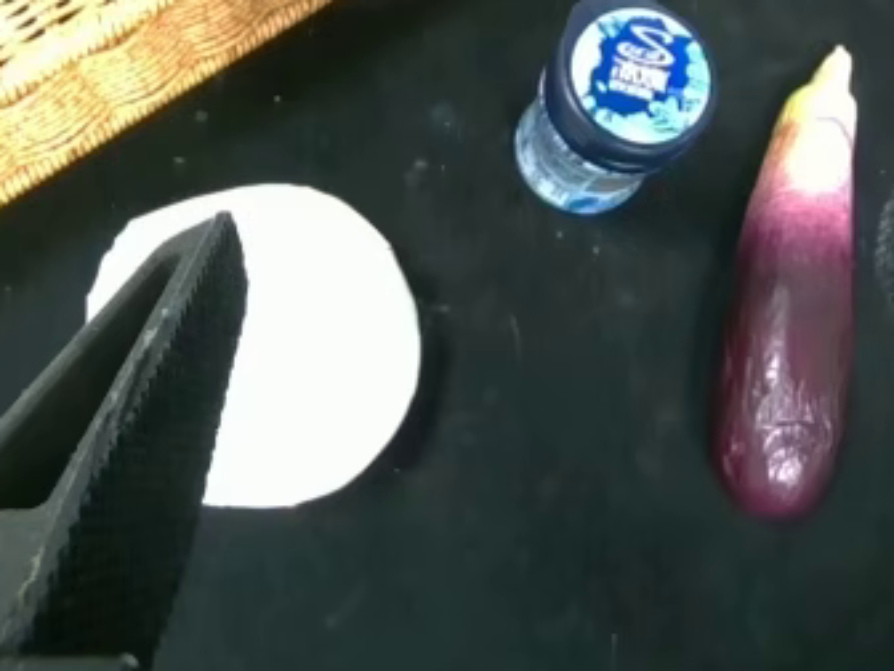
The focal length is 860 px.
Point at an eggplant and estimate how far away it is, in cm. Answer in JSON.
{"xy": [788, 326], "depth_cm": 27.3}
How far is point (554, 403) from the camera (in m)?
0.299
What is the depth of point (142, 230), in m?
0.265
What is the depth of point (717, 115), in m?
0.320
